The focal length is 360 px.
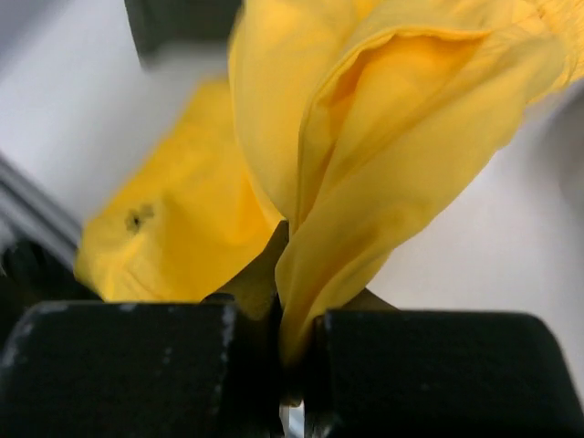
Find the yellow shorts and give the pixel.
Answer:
[383, 136]

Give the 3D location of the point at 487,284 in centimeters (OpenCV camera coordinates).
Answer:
(16.7, 7.3, 30.1)

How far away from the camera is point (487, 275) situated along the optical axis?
0.303 metres

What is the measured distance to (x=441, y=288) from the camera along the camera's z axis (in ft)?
0.995

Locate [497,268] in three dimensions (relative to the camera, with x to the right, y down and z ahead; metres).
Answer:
(0.177, 0.060, 0.303)

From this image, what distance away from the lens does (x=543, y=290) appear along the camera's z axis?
296 millimetres

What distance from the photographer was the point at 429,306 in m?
0.300

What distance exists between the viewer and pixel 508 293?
0.297m

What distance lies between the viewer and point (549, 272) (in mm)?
299

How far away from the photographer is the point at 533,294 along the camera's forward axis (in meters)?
0.296

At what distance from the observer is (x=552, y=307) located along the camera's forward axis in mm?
291
